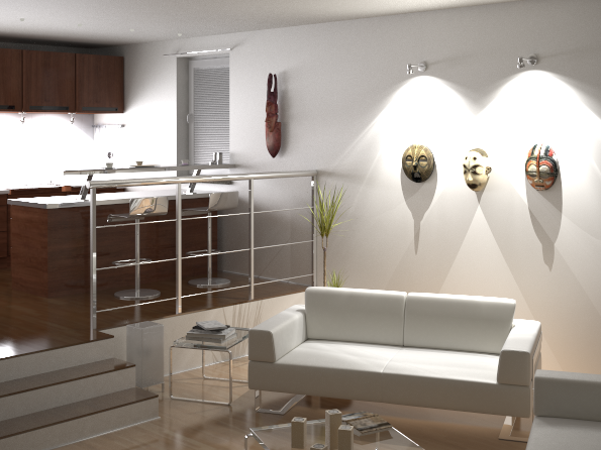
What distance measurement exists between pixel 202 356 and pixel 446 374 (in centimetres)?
207

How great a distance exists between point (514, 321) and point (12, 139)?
6022mm

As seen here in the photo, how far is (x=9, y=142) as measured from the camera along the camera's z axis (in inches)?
377

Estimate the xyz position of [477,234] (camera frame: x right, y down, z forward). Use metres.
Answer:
(1.34, 0.07, 6.74)

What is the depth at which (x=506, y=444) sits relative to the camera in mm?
5375

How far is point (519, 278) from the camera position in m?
6.52

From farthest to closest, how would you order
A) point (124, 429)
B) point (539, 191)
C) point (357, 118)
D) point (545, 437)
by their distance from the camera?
1. point (357, 118)
2. point (539, 191)
3. point (124, 429)
4. point (545, 437)

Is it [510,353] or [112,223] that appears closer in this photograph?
[510,353]

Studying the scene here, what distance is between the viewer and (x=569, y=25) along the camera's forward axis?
6.06m

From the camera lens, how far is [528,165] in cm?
632

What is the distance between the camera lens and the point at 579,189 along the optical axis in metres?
6.13

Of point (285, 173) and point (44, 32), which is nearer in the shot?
point (285, 173)

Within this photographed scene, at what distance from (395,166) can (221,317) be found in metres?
1.86

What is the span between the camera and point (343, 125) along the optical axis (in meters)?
7.59

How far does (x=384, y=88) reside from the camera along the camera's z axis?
7246 mm

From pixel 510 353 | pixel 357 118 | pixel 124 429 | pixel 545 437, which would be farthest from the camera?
pixel 357 118

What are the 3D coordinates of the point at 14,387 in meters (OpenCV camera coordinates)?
(-1.72, 0.98, 5.47)

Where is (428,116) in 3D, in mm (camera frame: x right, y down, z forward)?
(1018, -861, 6959)

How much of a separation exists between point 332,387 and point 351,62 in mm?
3040

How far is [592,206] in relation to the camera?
6.07m

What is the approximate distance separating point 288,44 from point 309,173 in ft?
4.00

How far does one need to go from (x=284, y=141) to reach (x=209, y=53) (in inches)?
54.3

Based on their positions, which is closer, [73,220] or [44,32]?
[73,220]
